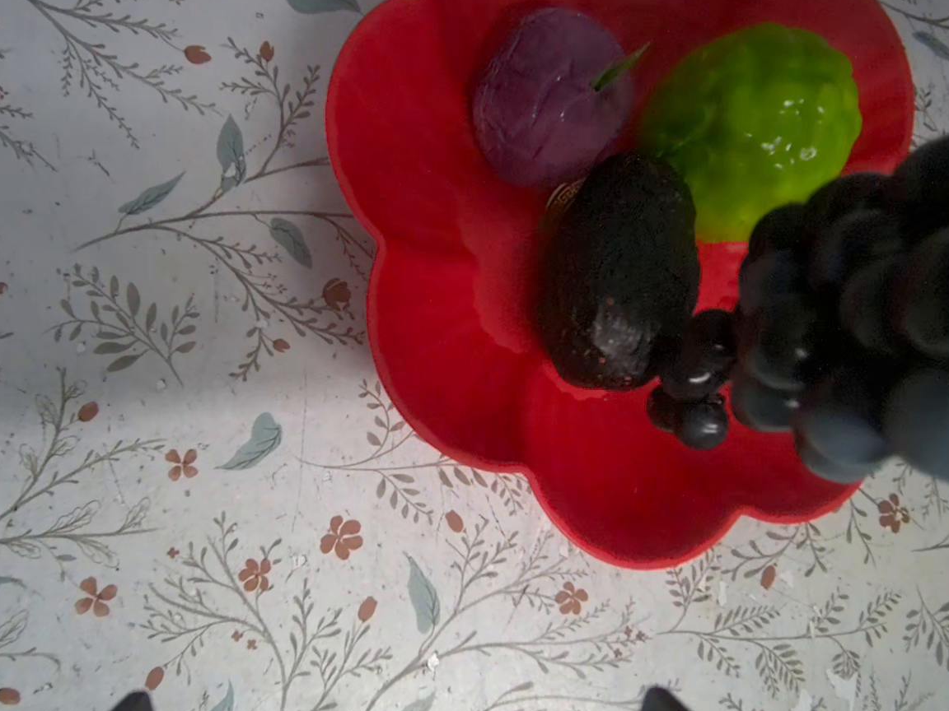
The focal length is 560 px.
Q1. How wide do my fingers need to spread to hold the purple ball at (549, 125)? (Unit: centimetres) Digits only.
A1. 5.3

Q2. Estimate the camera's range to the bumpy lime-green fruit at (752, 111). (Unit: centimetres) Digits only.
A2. 19.6

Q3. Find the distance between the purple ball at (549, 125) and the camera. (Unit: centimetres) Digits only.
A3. 19.9

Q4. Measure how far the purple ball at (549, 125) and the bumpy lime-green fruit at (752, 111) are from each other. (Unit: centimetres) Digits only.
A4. 7.1

